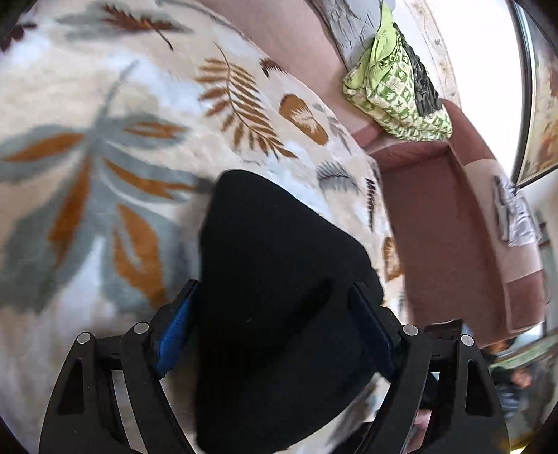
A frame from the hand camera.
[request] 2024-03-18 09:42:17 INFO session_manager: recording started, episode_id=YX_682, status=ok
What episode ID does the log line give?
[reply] YX_682
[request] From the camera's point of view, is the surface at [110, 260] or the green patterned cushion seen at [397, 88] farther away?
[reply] The green patterned cushion seen at [397, 88].
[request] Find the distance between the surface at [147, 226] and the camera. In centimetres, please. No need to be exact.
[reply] 10 cm.
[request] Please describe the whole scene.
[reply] A wide-angle, tilted view shows a dark, rumpled item lying on a pale surface printed with leaves, with black gripper parts along the bottom edge. Behind it are reddish-brown upholstered furniture and a bundle of fabric, and the edge of a framed picture shows at the upper right.
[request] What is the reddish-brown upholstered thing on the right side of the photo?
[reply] A sofa or armchair
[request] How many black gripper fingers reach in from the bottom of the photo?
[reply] Two
